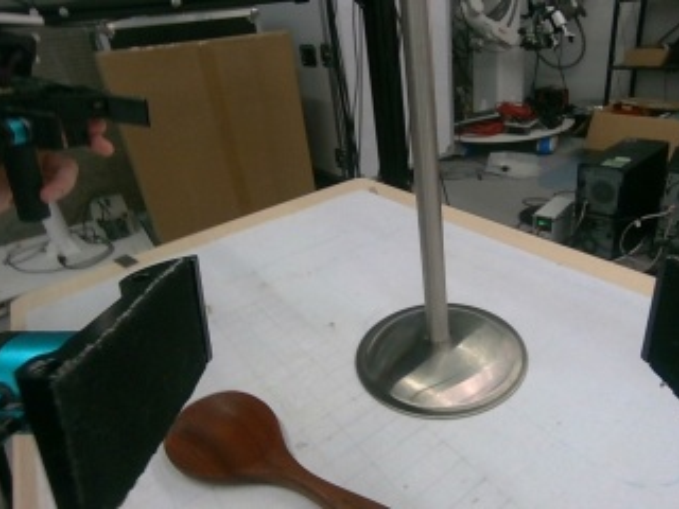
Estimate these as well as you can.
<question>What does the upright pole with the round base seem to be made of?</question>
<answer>It seems to be made of shiny metal.</answer>
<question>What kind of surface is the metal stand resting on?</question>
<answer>A white tabletop with a pale wooden edge</answer>
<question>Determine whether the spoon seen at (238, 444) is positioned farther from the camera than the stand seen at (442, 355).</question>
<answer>No</answer>
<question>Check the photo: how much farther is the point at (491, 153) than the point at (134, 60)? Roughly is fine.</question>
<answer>About 4 ft</answer>
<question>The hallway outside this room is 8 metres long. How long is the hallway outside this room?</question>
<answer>8 metres</answer>
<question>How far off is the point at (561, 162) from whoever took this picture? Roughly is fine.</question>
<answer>About 9 ft</answer>
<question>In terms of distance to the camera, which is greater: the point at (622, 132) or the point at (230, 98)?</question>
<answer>The point at (622, 132)</answer>
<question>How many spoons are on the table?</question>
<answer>There is one spoon on the table.</answer>
